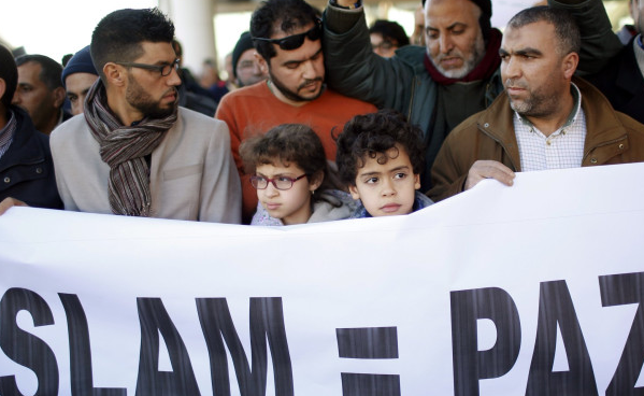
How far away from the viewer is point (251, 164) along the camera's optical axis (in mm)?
3024

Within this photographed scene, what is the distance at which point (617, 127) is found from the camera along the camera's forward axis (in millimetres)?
2987

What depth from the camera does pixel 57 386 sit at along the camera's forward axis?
2605 mm

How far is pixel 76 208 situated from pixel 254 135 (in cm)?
81

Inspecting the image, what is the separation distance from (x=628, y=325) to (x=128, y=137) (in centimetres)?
198

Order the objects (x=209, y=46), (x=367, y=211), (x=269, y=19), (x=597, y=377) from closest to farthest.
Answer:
(x=597, y=377) < (x=367, y=211) < (x=269, y=19) < (x=209, y=46)

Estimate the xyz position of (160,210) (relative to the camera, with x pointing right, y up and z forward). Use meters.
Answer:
(-0.67, -0.05, 3.03)

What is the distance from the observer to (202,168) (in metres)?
3.11

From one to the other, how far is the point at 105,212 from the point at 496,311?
5.26 ft

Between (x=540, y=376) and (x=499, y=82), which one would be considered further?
(x=499, y=82)

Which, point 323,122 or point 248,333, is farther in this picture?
point 323,122

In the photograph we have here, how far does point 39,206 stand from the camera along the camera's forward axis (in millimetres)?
3149

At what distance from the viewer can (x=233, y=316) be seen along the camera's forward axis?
8.34 ft

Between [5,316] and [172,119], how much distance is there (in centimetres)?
101

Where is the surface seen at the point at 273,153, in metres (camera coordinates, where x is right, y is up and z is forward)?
(-0.19, 0.18, 2.92)

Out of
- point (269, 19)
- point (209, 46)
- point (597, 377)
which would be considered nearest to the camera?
point (597, 377)

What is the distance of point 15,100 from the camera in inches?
168

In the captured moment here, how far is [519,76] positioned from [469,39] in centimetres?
69

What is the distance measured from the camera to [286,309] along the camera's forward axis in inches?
99.1

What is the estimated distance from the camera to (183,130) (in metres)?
3.13

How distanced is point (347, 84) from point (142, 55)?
39.8 inches

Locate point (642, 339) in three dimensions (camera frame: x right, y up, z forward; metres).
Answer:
(1.05, -0.46, 2.39)
